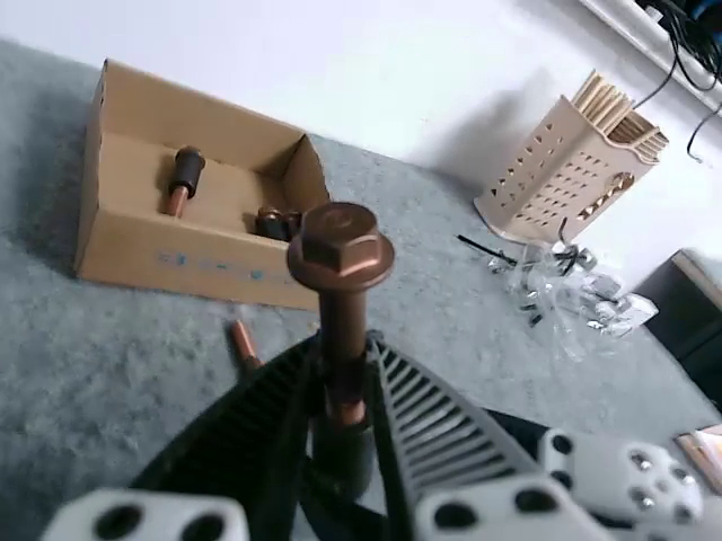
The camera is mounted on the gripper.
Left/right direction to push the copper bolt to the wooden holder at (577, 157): right.
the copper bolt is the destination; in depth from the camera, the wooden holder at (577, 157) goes closer
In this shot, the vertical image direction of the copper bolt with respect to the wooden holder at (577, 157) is down.
